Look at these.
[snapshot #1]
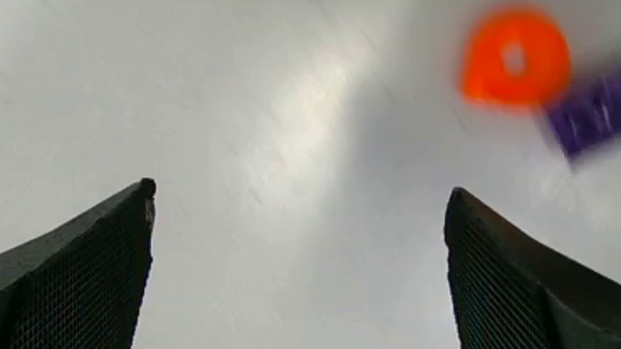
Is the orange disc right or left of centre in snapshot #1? Right
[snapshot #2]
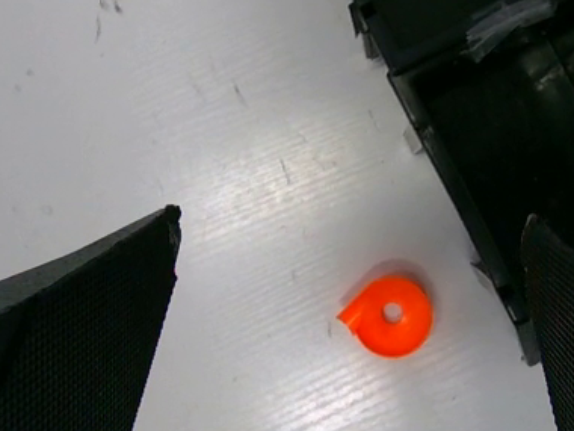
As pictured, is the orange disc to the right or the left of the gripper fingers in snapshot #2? Right
